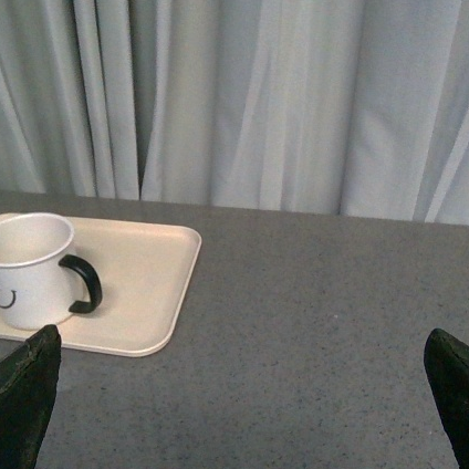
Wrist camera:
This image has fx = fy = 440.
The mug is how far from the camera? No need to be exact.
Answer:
The camera is 40 centimeters from the mug.
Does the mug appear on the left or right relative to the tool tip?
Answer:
Left for the mug.
